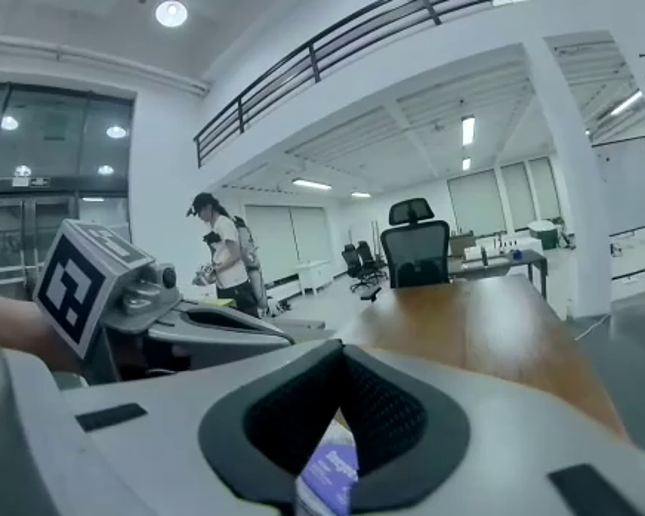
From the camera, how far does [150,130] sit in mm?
3360

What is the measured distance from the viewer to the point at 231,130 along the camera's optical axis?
336.4 cm

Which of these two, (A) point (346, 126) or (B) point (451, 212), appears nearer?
(A) point (346, 126)

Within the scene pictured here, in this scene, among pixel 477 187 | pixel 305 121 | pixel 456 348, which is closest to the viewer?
pixel 456 348

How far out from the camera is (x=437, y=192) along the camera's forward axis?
4.91 m

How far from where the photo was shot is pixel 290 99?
7.562ft

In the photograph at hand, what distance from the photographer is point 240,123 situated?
3138mm

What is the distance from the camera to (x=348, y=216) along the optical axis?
6159mm

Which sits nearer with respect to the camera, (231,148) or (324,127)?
(324,127)

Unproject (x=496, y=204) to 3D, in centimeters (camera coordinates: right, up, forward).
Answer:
(414.4, 120.8, 434.6)

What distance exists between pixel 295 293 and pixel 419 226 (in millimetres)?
5203

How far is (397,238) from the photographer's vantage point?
5.285 ft

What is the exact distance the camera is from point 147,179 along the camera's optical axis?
3439 millimetres

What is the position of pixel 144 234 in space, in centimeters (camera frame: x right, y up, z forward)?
(-315.2, 34.6, 345.0)

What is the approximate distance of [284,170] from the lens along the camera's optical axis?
4195mm

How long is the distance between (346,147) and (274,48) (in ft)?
6.70

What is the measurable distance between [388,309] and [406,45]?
2318 mm

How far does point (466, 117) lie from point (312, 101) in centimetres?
200.0

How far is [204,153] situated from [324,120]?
303.0 centimetres

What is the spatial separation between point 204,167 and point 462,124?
167.10 inches

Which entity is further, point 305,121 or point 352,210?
point 352,210

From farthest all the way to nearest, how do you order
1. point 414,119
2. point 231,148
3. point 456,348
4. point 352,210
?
point 352,210 → point 231,148 → point 414,119 → point 456,348

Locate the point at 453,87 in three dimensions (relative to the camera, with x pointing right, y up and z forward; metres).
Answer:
(1.554, 2.044, 1.982)
